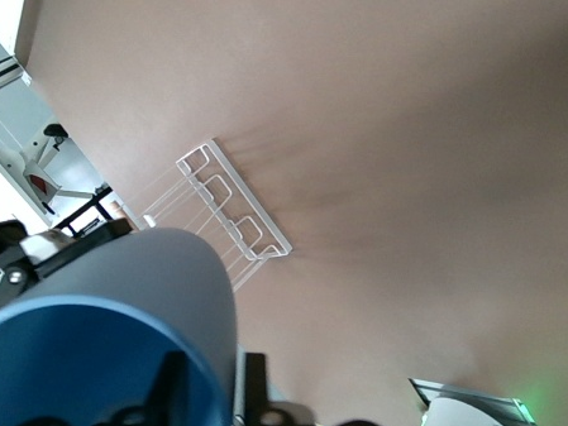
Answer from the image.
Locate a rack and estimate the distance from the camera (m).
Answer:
(234, 214), 0.873 m
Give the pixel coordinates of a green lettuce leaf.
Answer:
not in view
